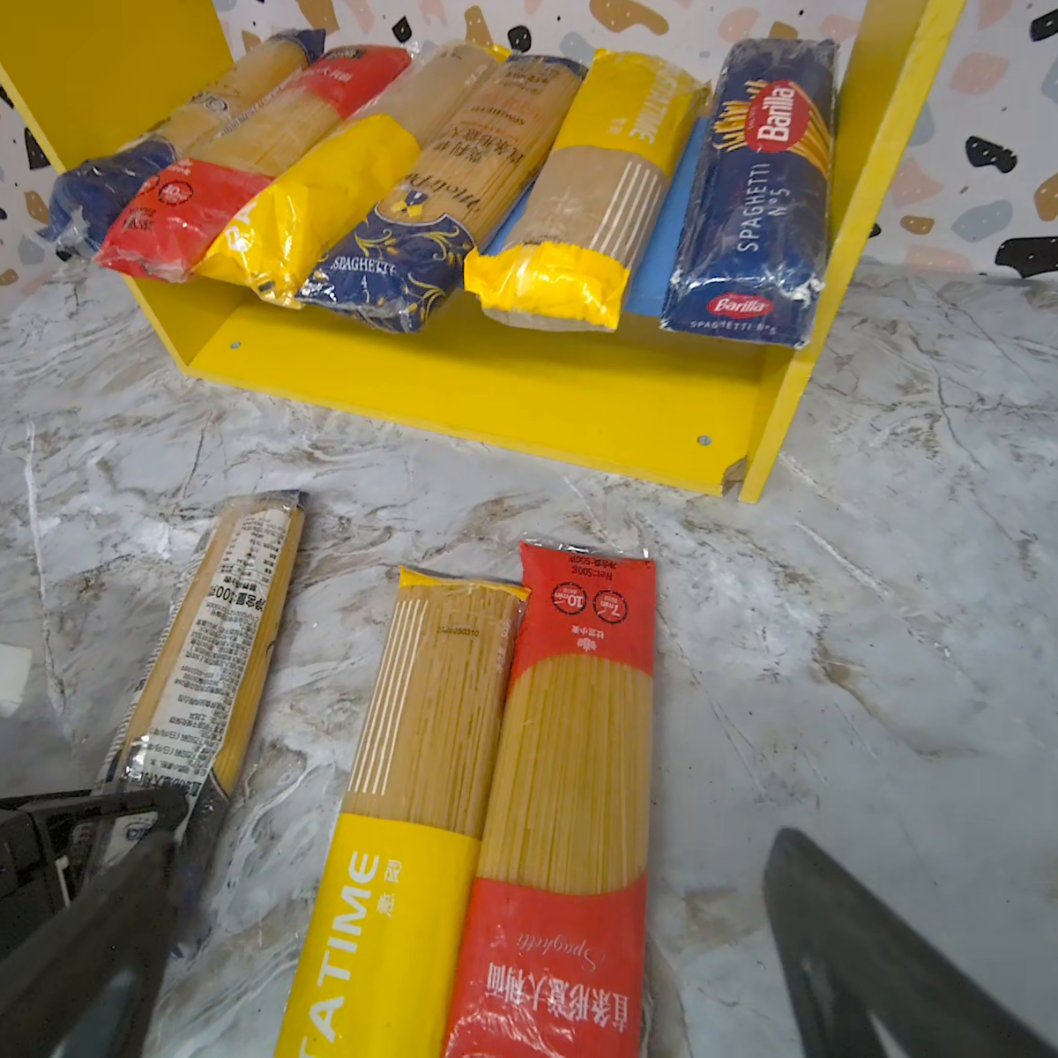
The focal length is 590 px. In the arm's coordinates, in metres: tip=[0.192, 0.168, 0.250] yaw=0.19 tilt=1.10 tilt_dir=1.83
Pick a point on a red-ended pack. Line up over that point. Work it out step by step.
Red-ended pack: pixel (555, 920)
Going straight down, the gripper lands at: (534, 943)
Error right in the image: about 0.010 m
Error up in the image: about 0.008 m
Image right, in the arm's axes = (cos(yaw), sin(yaw)) = (cos(0.19), sin(0.19)) = (0.982, 0.189)
Image up, in the arm's axes = (-sin(yaw), cos(yaw)) = (-0.189, 0.982)
Move = error right * image right + error up * image up = 0.010 * (0.982, 0.189) + 0.008 * (-0.189, 0.982) = (0.008, 0.010) m
New position = tip + move = (0.192, 0.168) + (0.008, 0.010) = (0.200, 0.178) m
Length of the move = sqrt(0.008^2 + 0.010^2) = 0.013 m
Already lined up (within 0.02 m)? 0.013 < 0.02, so yes
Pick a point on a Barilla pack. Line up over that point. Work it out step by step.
Barilla pack: pixel (744, 292)
Going straight down, the gripper lands at: (534, 943)
Error right in the image: about 0.116 m
Error up in the image: about 0.221 m
Image right, in the arm's axes = (cos(yaw), sin(yaw)) = (cos(0.19), sin(0.19)) = (0.982, 0.189)
Image up, in the arm's axes = (-sin(yaw), cos(yaw)) = (-0.189, 0.982)
Move = error right * image right + error up * image up = 0.116 * (0.982, 0.189) + 0.221 * (-0.189, 0.982) = (0.072, 0.239) m
New position = tip + move = (0.192, 0.168) + (0.072, 0.239) = (0.264, 0.407) m
Length of the move = sqrt(0.072^2 + 0.239^2) = 0.250 m
Already lined up (within 0.02 m)? 0.250 >= 0.02, so no
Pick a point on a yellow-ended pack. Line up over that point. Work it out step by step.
Yellow-ended pack: pixel (297, 218)
Going straight down, the gripper lands at: (534, 943)
Error right in the image: about -0.107 m
Error up in the image: about 0.320 m
Image right, in the arm's axes = (cos(yaw), sin(yaw)) = (cos(0.19), sin(0.19)) = (0.982, 0.189)
Image up, in the arm's axes = (-sin(yaw), cos(yaw)) = (-0.189, 0.982)
Move = error right * image right + error up * image up = -0.107 * (0.982, 0.189) + 0.320 * (-0.189, 0.982) = (-0.166, 0.294) m
New position = tip + move = (0.192, 0.168) + (-0.166, 0.294) = (0.026, 0.462) m
Length of the move = sqrt((-0.166)^2 + 0.294^2) = 0.338 m
Already lined up (within 0.02 m)? 0.338 >= 0.02, so no
